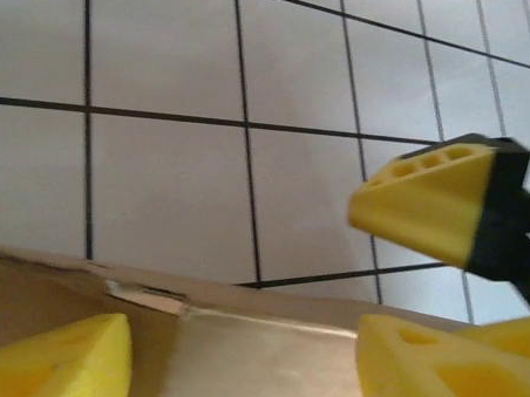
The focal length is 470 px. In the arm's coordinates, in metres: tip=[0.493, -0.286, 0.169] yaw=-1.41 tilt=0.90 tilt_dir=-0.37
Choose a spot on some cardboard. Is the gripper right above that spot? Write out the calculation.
Cardboard: pixel (238, 363)
Spot straight below the gripper: (226, 333)
Gap right in the picture ≈ 0.004 m
Gap up in the picture ≈ -0.007 m
Picture right, in the arm's axes = (cos(yaw), sin(yaw)) = (cos(-1.41), sin(-1.41)) = (0.160, -0.987)
Picture up, in the arm's axes = (-sin(yaw), cos(yaw)) = (0.987, 0.160)
Move = gap right · picture right + gap up · picture up = 0.004 · (0.160, -0.987) + (-0.007) · (0.987, 0.160) = (-0.006, -0.005) m
New position = tip + move = (0.493, -0.286) + (-0.006, -0.005) = (0.487, -0.291) m
Length of the move = √((-0.006)² + (-0.005)²) = 0.008 m
Lined up (within 0.02 m)? 0.008 < 0.02, so yes
